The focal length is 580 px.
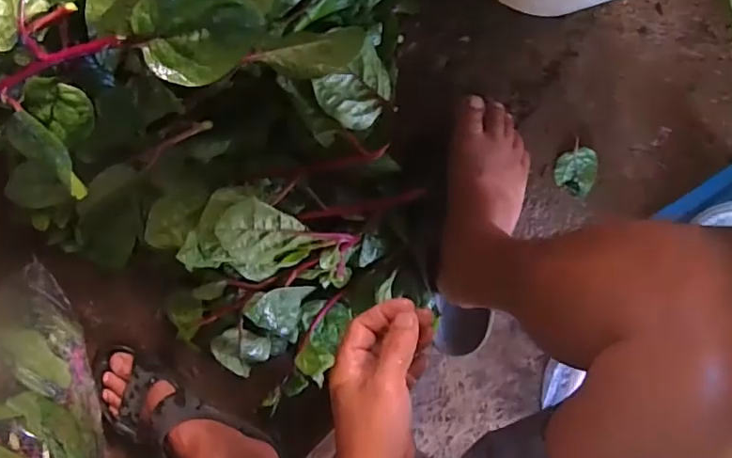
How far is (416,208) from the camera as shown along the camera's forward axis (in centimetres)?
65.6

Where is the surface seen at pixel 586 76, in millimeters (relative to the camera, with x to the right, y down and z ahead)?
(289, -205, 713)

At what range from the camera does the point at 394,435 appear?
1.310ft

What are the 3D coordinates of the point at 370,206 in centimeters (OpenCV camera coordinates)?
(0.5, -2.5, 64.7)

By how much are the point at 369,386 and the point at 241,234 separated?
0.256m

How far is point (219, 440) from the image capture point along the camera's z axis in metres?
0.646

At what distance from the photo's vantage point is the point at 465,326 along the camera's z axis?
0.709 metres

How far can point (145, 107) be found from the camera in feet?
1.585

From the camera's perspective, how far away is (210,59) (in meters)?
0.424

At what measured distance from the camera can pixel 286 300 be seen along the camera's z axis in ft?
2.225

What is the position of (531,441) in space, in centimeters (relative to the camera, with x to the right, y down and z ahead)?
(12.5, 16.8, 42.0)

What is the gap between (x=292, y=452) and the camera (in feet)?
2.430

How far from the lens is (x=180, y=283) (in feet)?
2.140
